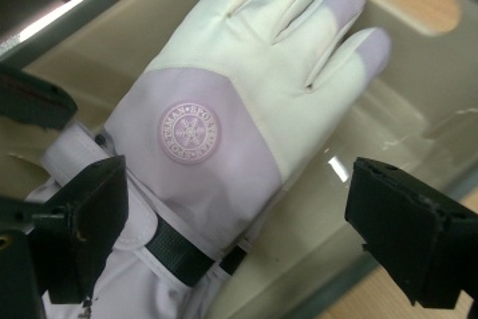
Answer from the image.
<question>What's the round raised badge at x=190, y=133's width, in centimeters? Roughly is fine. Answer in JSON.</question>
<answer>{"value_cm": 3}</answer>
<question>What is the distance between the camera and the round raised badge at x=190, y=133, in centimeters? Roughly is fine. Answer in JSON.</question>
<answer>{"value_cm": 14}</answer>
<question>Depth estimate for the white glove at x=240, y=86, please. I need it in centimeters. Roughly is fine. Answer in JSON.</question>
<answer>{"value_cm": 14}</answer>
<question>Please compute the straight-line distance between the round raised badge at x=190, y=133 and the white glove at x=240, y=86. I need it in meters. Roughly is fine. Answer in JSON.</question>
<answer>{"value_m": 0.03}</answer>
